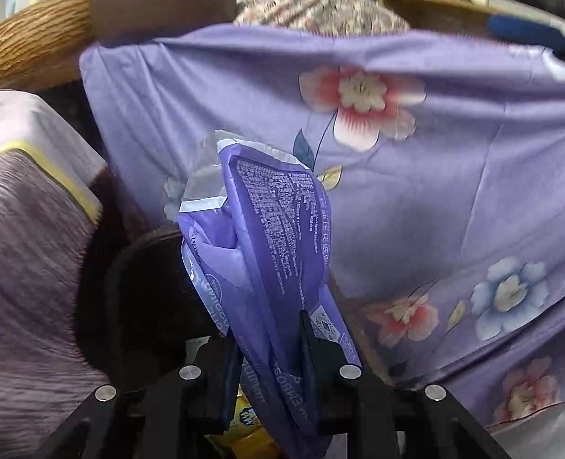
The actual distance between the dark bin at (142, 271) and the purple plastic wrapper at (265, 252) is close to 22.8cm.
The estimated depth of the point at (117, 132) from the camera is 38.8cm.
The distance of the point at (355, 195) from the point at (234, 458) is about 43.0cm.
